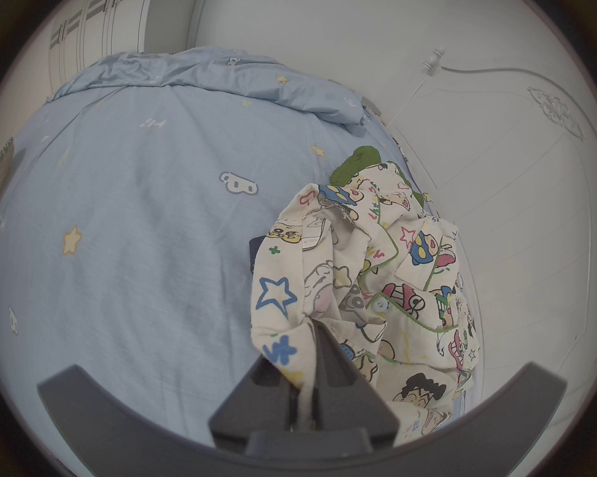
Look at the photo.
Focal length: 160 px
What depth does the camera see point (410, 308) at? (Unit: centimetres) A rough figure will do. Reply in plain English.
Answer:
Point (410, 308) lies at roughly 13 cm from the camera.
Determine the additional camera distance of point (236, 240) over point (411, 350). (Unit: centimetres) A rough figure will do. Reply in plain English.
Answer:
The difference in camera distance, point (236, 240) minus point (411, 350), is 6 cm.
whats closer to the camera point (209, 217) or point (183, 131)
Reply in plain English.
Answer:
In the depth comparison of point (209, 217) and point (183, 131), the closer one is point (209, 217).
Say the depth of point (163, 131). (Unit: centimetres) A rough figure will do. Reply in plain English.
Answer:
Point (163, 131) is at a depth of 20 cm.
